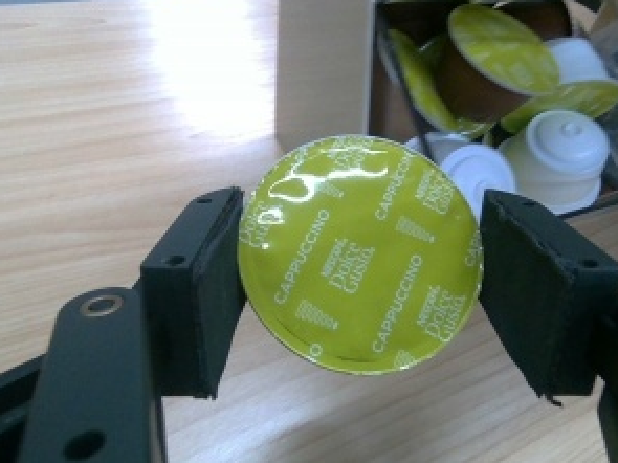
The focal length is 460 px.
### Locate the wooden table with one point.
(45, 137)

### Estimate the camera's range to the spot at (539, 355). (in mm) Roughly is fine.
Around 77 mm.

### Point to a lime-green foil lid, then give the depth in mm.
(359, 294), 84 mm

